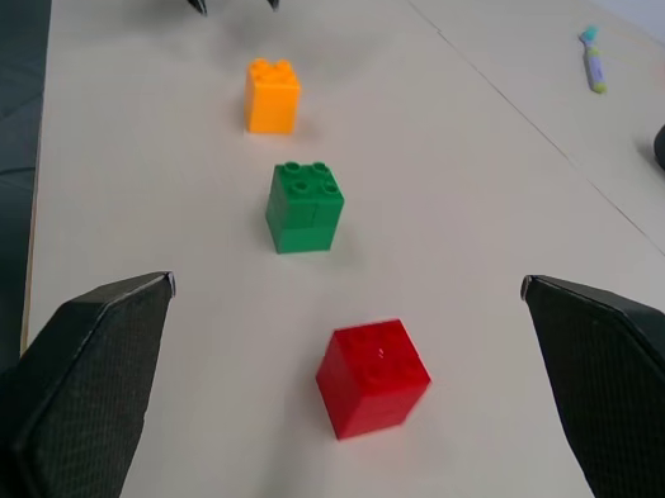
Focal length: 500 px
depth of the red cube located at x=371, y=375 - 18.4 cm
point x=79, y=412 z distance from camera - 6.0 cm
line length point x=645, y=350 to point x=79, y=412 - 7.3 cm
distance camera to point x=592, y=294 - 8.1 cm
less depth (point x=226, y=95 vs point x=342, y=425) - Point x=342, y=425
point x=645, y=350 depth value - 6.7 cm
